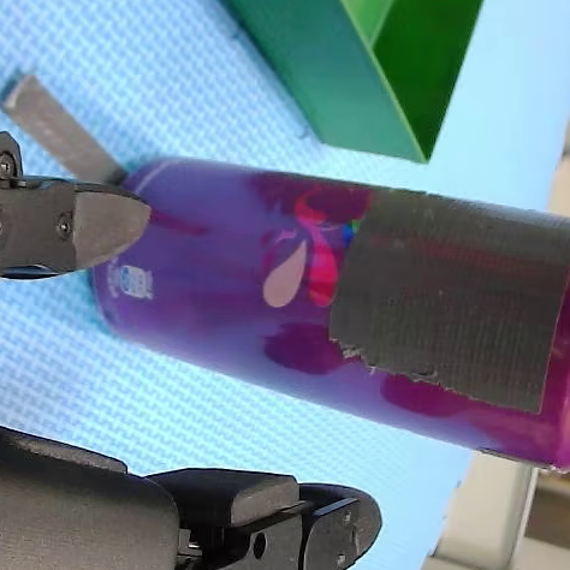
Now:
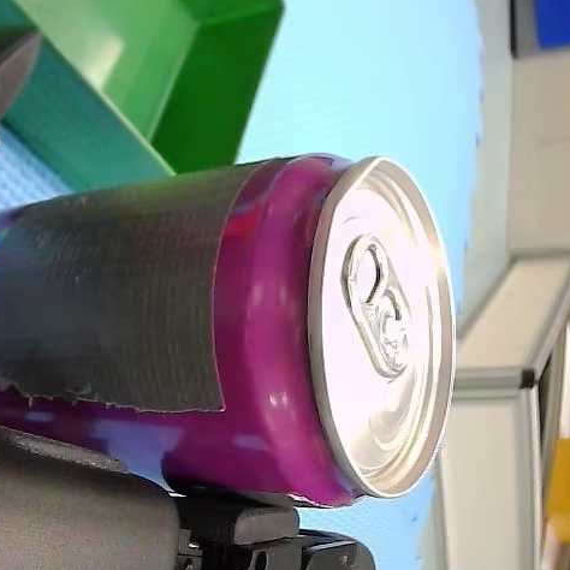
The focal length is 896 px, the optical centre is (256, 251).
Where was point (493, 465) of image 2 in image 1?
hidden
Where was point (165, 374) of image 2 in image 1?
[503, 381]
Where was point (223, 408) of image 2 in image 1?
[538, 412]
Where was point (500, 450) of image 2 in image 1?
hidden
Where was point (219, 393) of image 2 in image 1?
[540, 403]
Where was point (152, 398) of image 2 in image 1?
[486, 394]
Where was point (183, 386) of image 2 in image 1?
[514, 392]
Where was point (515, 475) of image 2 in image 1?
hidden
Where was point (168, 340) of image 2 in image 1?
[513, 360]
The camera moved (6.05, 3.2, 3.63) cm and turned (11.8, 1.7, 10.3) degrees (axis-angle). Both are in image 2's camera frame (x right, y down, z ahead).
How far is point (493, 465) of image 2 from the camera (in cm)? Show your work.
Same point in image 1: hidden, so can't triangulate
Depth ≈ 141.7 cm
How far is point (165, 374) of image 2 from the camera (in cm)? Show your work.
Same point in image 1: (503, 381)
Lens distortion: too large to triangulate
Depth ≈ 11.7 cm
